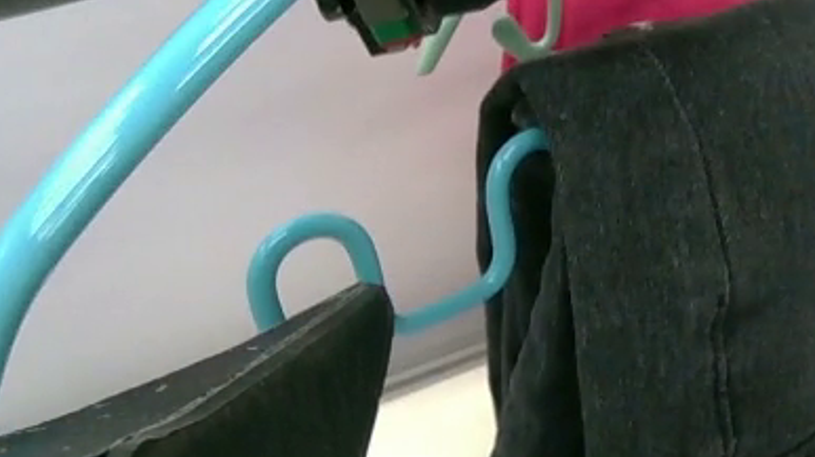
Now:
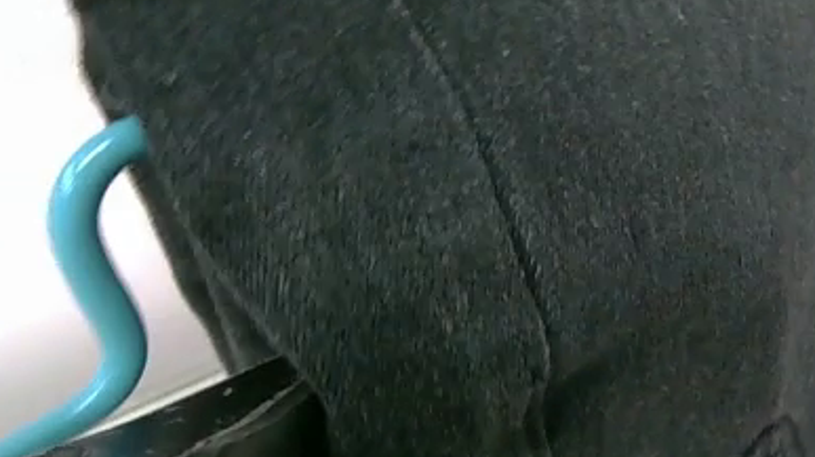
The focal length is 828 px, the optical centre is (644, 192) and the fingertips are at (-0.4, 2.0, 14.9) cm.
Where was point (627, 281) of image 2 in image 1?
[780, 255]
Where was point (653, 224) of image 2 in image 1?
[798, 222]
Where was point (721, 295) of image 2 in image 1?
out of view
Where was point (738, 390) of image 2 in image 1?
out of view
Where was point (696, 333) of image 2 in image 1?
out of view
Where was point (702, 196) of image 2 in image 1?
out of view
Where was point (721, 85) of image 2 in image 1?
out of view
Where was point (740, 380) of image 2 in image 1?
out of view
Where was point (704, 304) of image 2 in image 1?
out of view
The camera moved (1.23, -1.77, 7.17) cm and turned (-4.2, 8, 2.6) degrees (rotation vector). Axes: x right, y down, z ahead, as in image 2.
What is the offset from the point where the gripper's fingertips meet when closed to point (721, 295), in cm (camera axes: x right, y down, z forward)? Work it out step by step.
Same point in image 1: out of view, so can't triangulate
Depth ≈ 14.9 cm
Right of the camera = (x − centre x) × depth ÷ focal length = (721 − 644) × 14.9 ÷ 828 = 1.4 cm
Down from the camera = (y − centre y) × depth ÷ focal length = (295 − 192) × 14.9 ÷ 828 = 1.9 cm
Offset = (right, down, depth) − fingertips = (1.4, 1.9, 14.9) − (-0.4, 2.0, 14.9) = (1.8, -0.1, 0.0) cm
Between the fingers? yes
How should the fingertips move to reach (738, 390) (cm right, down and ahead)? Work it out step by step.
Same point in image 1: out of view, so can't triangulate
Depth ≈ 16.4 cm
Right of the camera = (x − centre x) × depth ÷ focal length = (738 − 644) × 16.4 ÷ 828 = 1.9 cm
Down from the camera = (y − centre y) × depth ÷ focal length = (390 − 192) × 16.4 ÷ 828 = 3.9 cm
Offset = (right, down, depth) − fingertips = (1.9, 3.9, 16.4) − (-0.4, 2.0, 14.9) = (2.3, 1.9, 1.5) cm
Between the fingers? no
